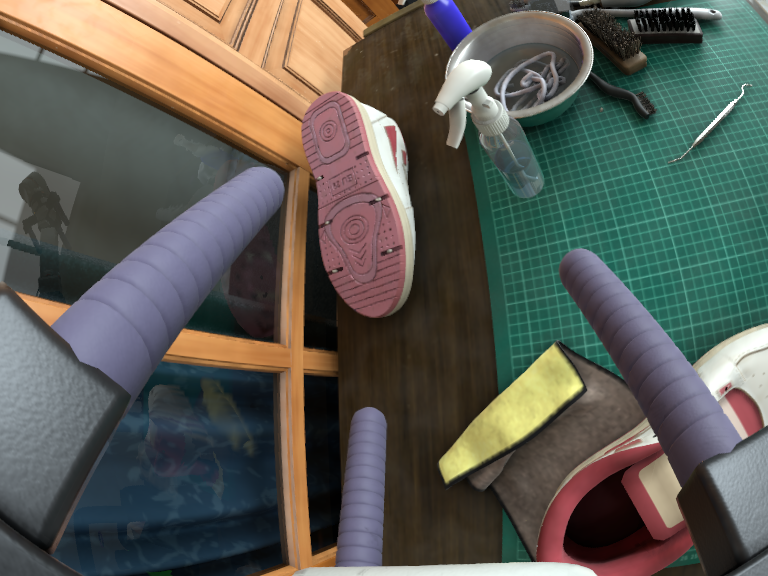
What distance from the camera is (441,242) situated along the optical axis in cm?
39.8

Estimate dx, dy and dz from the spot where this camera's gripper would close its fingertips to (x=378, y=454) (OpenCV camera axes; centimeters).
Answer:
(-1.1, 6.5, 0.5)

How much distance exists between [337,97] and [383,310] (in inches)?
9.52

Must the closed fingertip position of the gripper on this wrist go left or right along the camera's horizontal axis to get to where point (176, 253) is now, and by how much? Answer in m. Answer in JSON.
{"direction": "left", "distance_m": 0.045}

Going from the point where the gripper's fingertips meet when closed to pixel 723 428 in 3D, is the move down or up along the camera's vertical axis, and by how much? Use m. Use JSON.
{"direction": "down", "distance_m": 0.023}

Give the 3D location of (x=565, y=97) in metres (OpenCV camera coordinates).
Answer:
(0.169, -0.177, 0.284)

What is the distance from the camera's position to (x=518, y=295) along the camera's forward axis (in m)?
0.333

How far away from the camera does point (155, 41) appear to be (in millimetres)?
289

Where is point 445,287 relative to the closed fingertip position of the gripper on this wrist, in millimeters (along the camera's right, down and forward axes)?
(56, -6, 243)

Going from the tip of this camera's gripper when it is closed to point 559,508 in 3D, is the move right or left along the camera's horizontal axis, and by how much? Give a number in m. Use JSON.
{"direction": "right", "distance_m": 0.102}

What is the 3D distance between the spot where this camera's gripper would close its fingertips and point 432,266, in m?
0.263

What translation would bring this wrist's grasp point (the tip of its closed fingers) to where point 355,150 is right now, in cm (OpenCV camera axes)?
(-3.8, -14.9, 22.9)

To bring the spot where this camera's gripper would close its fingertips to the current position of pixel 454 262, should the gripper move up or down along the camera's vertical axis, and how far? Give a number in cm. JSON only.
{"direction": "up", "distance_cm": 3.2}

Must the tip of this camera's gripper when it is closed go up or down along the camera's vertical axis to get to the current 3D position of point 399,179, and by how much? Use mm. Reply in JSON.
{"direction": "up", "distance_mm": 127}

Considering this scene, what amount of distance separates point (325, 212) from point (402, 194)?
87 mm

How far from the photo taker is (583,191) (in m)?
0.314

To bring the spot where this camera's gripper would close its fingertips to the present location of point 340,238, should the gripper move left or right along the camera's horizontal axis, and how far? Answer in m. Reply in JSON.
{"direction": "left", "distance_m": 0.055}

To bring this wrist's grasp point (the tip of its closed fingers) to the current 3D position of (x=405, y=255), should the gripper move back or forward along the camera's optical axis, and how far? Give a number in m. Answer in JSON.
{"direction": "forward", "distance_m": 0.223}

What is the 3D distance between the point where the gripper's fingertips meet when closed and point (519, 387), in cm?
20.8

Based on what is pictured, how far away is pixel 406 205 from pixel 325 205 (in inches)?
3.50
